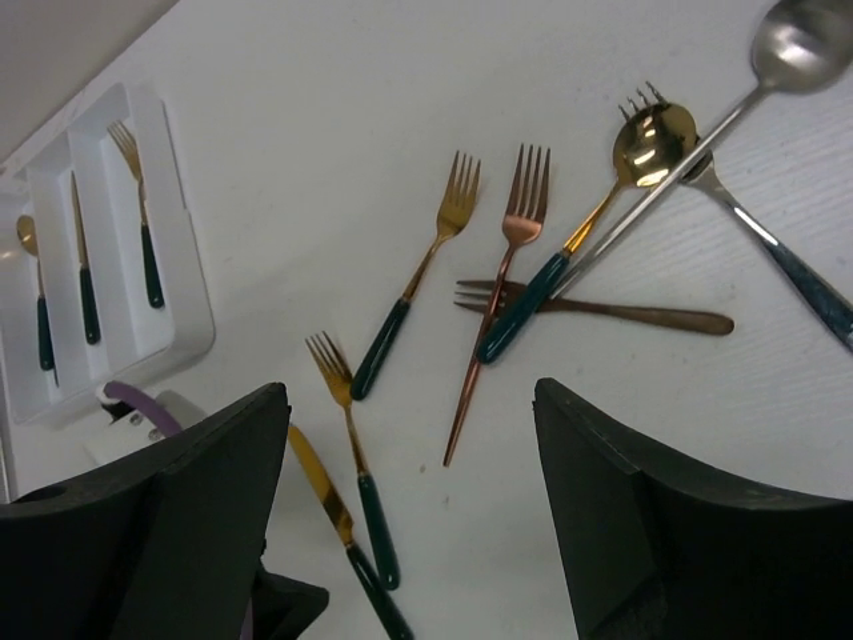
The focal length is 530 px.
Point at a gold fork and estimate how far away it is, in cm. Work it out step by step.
Pixel: (460, 194)
Edges: (368, 392), (473, 164)
Apparent size = sqrt((473 - 368)**2 + (392 - 164)**2) = 251 px
Real size ~ 17.7 cm
Distance from the camera = focal length * real size / apparent size = 530 * 17.7 / 251 = 37.4 cm
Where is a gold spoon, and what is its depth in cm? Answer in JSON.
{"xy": [24, 226], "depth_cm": 58.7}
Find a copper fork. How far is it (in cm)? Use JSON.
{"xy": [120, 134], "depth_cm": 50.8}
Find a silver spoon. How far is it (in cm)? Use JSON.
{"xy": [804, 39], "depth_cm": 26.1}
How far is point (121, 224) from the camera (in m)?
0.527
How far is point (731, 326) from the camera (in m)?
0.284
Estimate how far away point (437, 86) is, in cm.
37.5
